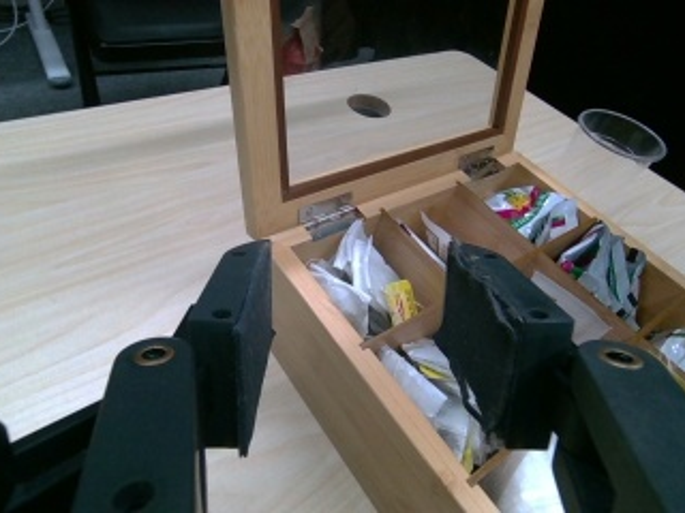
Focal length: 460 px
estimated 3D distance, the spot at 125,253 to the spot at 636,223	0.463 meters
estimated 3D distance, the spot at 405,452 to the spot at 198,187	0.266 meters
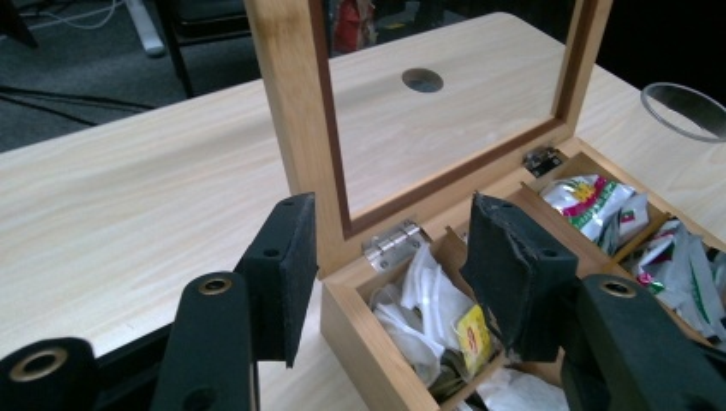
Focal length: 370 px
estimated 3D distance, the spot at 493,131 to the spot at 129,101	1.408 meters
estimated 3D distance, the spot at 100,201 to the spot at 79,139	0.081 meters
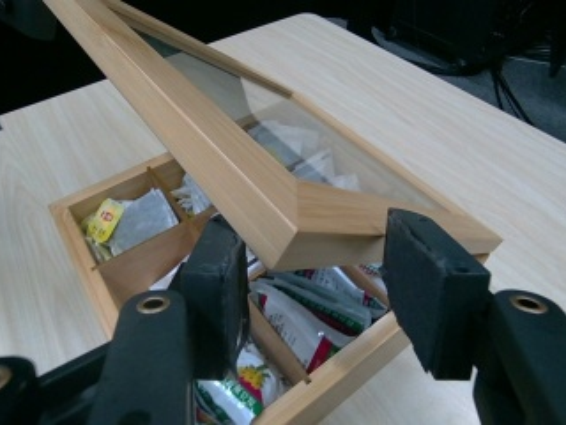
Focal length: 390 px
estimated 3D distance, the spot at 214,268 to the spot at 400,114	0.463 meters
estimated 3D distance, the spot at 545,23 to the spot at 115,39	2.253 meters
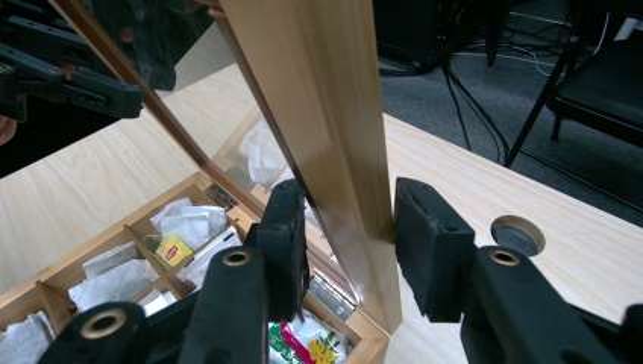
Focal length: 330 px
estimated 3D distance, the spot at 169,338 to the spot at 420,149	0.404 meters
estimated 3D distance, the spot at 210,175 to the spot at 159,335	0.263 meters
